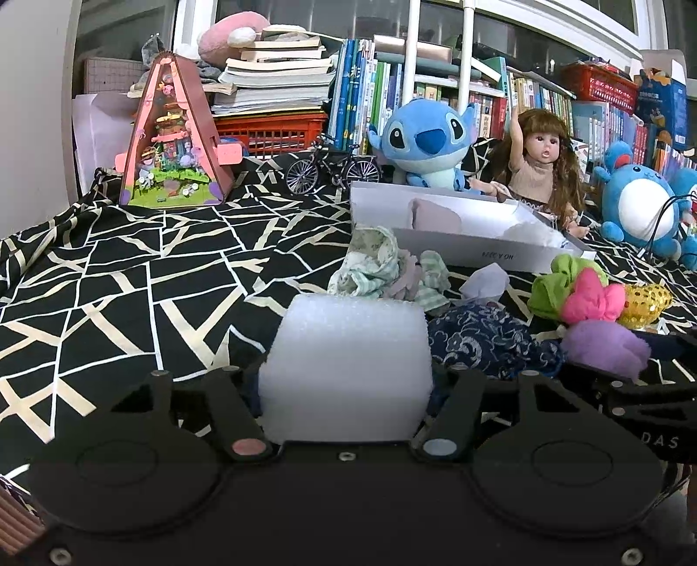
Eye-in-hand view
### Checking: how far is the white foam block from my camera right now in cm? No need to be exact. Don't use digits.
Eleven centimetres

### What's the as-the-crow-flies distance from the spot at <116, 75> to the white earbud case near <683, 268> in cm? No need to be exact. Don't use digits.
Not in view

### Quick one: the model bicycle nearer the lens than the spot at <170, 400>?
No

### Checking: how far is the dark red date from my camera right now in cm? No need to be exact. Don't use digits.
Can't see any dark red date

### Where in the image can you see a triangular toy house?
<174, 143>

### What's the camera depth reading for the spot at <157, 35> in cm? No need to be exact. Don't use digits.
Forty-six centimetres

